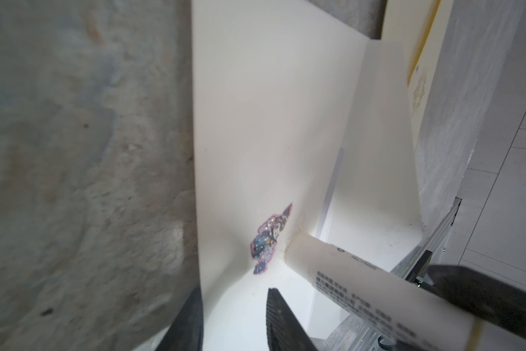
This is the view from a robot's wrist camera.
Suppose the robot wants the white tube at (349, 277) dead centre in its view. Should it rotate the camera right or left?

Right.

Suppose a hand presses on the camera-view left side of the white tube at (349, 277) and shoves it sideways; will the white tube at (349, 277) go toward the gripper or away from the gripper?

Away from the gripper.

